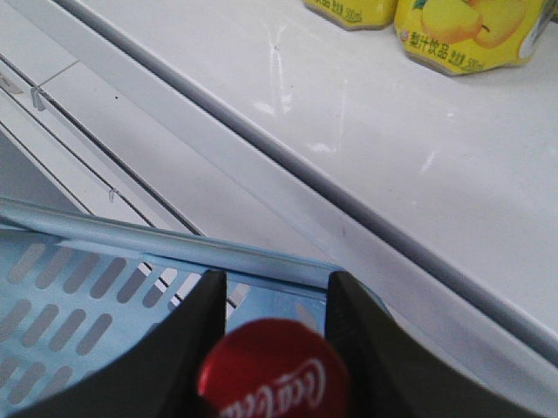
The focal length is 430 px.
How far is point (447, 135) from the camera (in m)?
0.208
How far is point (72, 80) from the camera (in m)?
0.659
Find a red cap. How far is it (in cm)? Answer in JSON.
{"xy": [275, 374], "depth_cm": 7.6}
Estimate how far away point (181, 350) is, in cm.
7.7
